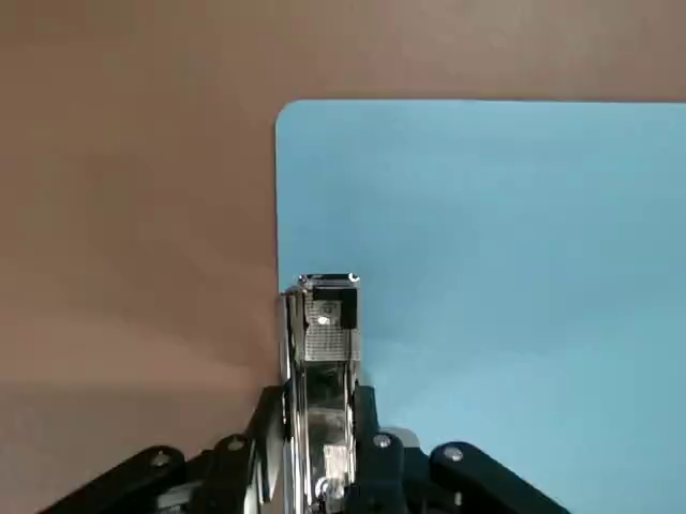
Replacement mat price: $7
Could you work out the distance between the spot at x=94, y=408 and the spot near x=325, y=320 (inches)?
3.6 inches.

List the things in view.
A black gripper, a shiny silver and clear object, a light blue sheet and a brown surface are in view.

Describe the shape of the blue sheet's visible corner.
The visible corner is smoothly rounded.

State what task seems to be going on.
A gripper seems to be holding a shiny, partly clear object over a flat surface, perhaps to pick it up or put it down.

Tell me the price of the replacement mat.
$7

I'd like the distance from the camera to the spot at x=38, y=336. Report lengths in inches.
5.8 inches.

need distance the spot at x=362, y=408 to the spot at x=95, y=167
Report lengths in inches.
4.8 inches.

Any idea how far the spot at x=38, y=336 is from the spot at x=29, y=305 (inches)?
0.5 inches.

